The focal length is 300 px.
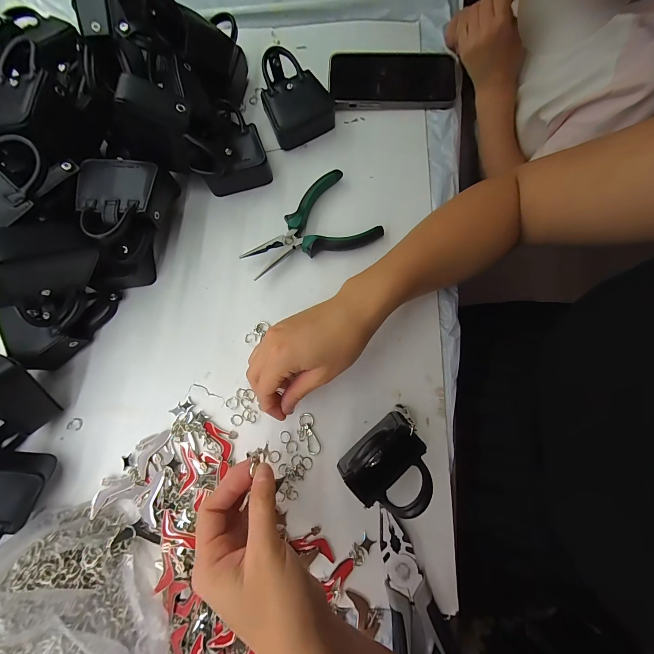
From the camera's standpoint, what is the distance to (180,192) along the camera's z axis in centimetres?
36.6

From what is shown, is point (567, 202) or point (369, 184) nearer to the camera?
point (567, 202)

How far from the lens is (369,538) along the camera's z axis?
280mm

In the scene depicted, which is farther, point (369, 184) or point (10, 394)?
point (369, 184)

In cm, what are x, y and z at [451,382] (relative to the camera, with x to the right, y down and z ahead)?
(12.8, 5.7, 30.3)

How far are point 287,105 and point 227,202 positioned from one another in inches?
5.25

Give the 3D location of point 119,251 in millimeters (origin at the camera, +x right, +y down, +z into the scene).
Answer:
(-216, -79, 307)

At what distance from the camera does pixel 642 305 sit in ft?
1.237

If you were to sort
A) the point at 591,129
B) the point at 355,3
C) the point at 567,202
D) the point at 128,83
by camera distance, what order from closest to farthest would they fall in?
the point at 567,202
the point at 128,83
the point at 591,129
the point at 355,3

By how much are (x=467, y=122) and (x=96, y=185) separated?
1.592ft

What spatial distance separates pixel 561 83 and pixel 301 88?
284 millimetres

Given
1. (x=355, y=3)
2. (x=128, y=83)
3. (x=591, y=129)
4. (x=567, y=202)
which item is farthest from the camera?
(x=355, y=3)

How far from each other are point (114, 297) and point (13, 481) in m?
0.188

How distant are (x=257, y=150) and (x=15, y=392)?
338mm

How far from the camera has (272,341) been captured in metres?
0.244

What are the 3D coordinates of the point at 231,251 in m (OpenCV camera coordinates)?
(-0.113, -0.089, 0.348)

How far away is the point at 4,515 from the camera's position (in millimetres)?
264

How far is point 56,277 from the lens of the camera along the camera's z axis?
0.262 metres

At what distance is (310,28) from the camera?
0.418 meters

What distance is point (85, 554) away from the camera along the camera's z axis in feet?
0.867

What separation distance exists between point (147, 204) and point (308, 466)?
30.4 cm

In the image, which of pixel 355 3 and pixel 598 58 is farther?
pixel 355 3

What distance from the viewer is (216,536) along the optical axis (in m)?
0.205
